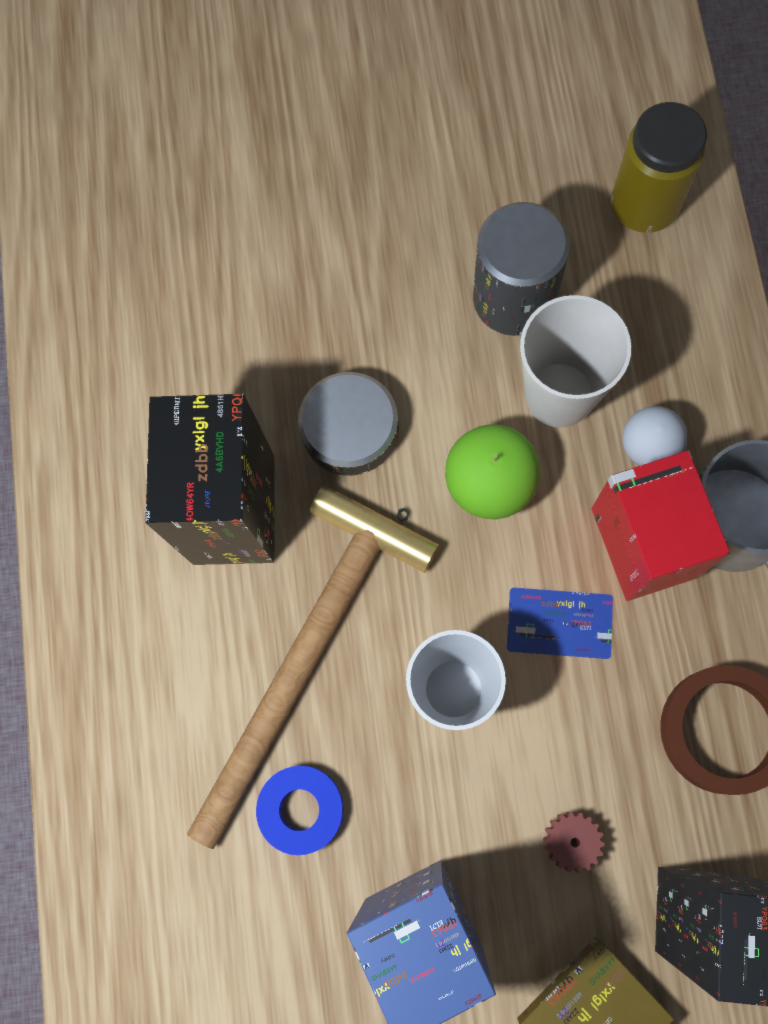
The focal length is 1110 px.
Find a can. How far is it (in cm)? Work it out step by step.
Location: (518, 265)
Edges: (476, 258), (561, 279)
Size in the image = √((561 - 476)² + (279 - 258)²) = 88 px
Real size ≈ 7.0 cm
Depth = focal length · real size / size in the image = 1110 · 7.0 / 88 = 88.3 cm
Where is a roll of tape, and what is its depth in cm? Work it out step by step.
Location: (275, 818)
Edges: (300, 766), (300, 854)
Size in the image = 854 - 766 = 88 px
Real size ≈ 6.8 cm
Depth = focal length · real size / size in the image = 1110 · 6.8 / 88 = 85.8 cm
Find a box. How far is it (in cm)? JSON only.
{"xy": [210, 479], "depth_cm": 79.4}
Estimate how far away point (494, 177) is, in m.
1.020
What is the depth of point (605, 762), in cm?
89.5
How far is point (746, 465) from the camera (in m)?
0.926
